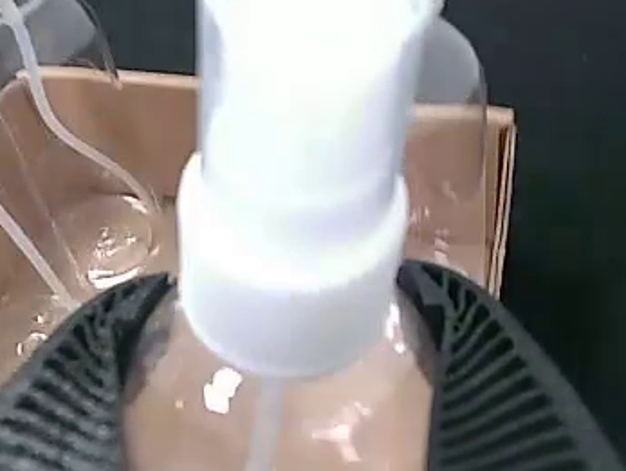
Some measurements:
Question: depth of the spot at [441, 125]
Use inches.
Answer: 6.7

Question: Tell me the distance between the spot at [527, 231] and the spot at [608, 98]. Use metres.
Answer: 0.063

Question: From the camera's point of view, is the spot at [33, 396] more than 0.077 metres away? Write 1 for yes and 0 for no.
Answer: 1

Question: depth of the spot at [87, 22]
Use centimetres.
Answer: 21.0

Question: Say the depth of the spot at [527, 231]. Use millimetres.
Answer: 242

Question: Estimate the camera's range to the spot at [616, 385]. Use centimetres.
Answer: 20.9

